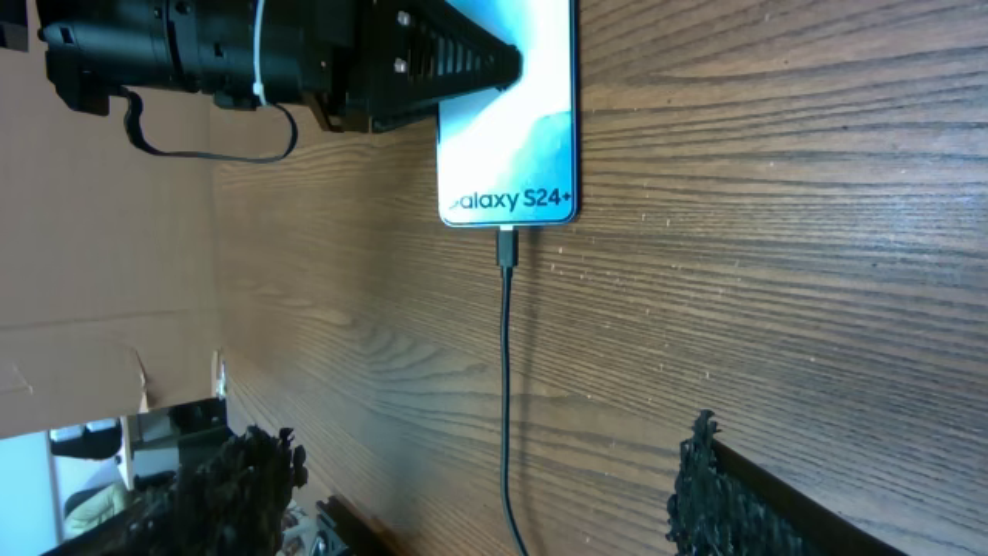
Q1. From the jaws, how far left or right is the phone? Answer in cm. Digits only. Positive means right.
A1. 0.9

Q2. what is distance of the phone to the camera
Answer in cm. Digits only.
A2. 27.0

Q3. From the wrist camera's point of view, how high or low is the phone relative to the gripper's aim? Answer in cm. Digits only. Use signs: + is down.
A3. -2.9

